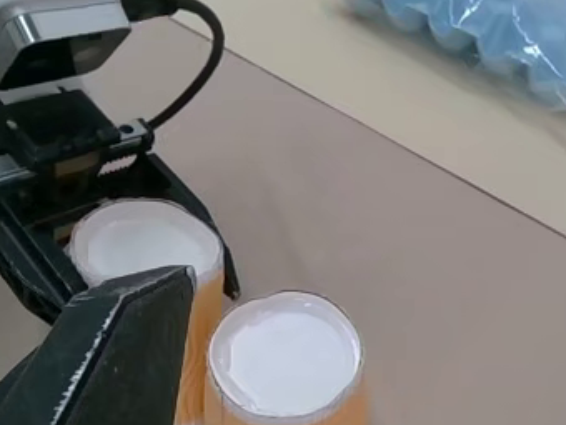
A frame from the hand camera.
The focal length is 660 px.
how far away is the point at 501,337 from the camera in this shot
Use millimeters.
320 mm
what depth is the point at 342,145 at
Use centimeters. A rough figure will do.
44 cm
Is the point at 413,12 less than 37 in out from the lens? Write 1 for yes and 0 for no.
1
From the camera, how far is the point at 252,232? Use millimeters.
376 mm
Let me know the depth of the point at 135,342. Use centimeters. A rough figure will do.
8 cm
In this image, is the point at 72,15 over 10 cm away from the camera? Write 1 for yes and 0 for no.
1
